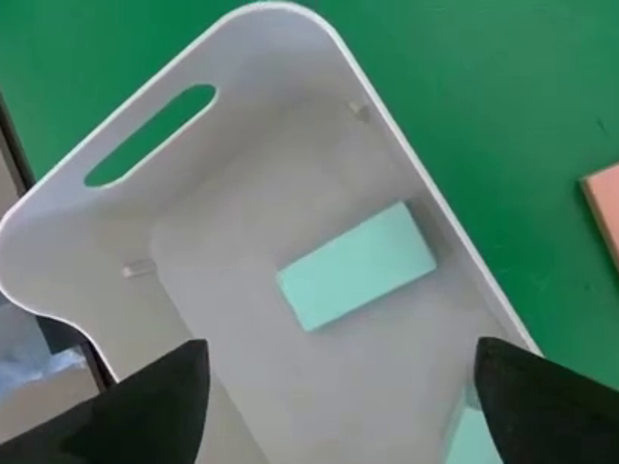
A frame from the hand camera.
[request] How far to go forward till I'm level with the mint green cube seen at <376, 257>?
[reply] 7.6 cm
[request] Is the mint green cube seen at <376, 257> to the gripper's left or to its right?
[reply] right
